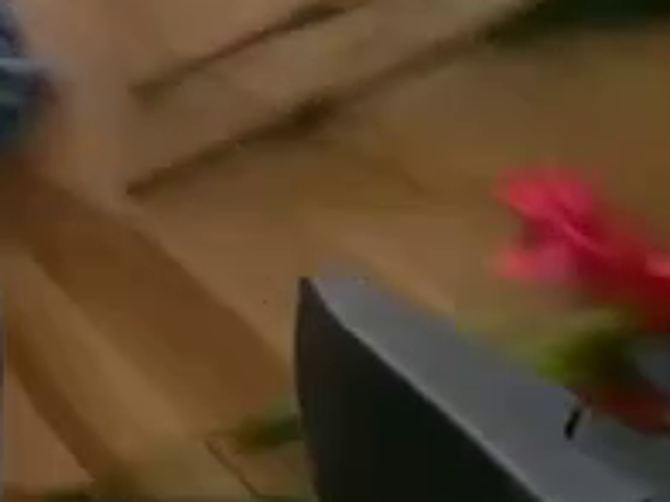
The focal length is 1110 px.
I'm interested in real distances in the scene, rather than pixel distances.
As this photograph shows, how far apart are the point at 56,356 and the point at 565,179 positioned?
0.751ft

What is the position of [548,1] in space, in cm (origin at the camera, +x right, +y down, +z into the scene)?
(6.7, -8.2, 38.0)

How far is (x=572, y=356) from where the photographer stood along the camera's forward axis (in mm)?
307

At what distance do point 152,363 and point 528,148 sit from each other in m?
0.162

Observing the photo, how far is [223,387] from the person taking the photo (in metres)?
0.410

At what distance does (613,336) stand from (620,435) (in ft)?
0.740

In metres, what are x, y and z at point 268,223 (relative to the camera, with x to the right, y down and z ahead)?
(-0.025, -0.010, 0.419)

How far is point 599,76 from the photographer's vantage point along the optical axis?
1.191ft

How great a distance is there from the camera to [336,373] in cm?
9.8

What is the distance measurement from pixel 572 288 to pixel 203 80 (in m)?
0.195

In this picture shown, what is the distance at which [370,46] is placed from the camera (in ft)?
1.361

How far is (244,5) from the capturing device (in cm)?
45.7

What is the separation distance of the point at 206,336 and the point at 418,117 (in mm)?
111

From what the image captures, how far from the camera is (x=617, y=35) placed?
363 millimetres

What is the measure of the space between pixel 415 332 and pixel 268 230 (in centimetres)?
32.6

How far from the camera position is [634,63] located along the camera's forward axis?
1.175 feet

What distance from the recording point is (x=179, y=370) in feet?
1.388

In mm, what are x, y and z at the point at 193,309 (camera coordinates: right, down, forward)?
(-54, 22, 429)
